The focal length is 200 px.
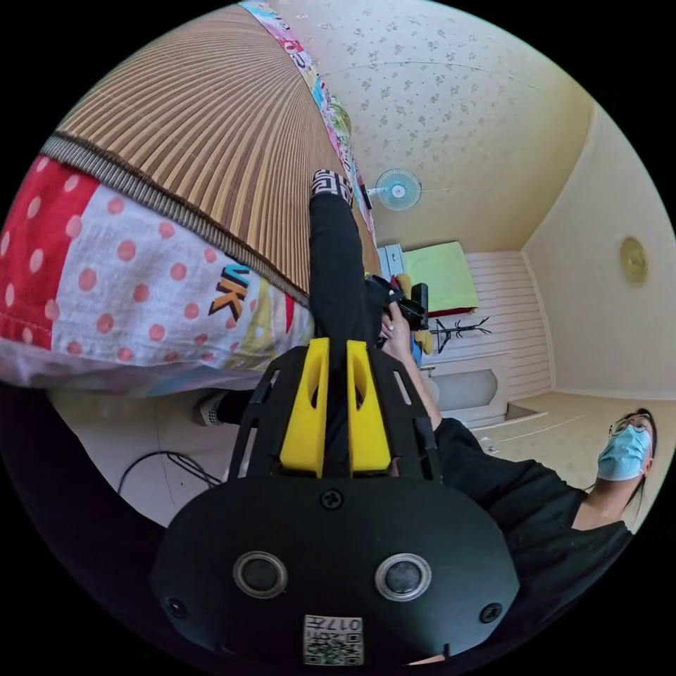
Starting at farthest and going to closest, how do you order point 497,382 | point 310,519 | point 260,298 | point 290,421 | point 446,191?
point 497,382, point 446,191, point 260,298, point 290,421, point 310,519

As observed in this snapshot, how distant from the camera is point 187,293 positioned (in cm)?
8.1

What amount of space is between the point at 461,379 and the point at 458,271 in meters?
1.377

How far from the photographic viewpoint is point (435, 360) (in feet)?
7.801

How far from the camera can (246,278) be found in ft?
0.382

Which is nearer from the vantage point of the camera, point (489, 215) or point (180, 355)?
point (180, 355)

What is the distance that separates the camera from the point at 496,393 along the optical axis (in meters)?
2.104

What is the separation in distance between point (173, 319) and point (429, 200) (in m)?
2.370

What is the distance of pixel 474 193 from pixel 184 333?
2555mm

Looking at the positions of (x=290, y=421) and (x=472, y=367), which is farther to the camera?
(x=472, y=367)

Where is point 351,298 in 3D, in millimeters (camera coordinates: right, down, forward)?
(8, -45, 196)

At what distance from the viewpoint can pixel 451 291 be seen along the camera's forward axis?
219.6 cm

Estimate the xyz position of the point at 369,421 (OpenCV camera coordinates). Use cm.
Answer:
(1.1, 3.1, 7.5)

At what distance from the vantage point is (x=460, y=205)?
1.658 meters

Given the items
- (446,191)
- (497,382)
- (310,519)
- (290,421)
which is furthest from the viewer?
(497,382)

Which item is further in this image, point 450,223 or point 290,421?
point 450,223

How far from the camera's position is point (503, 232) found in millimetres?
1954

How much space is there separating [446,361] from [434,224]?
1.703 metres

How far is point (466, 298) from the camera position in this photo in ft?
7.029

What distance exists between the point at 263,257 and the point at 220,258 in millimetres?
38

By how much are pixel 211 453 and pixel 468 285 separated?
9.381 ft

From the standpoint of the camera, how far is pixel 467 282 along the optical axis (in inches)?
84.78

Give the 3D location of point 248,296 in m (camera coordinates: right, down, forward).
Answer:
(-0.063, -0.031, 0.121)
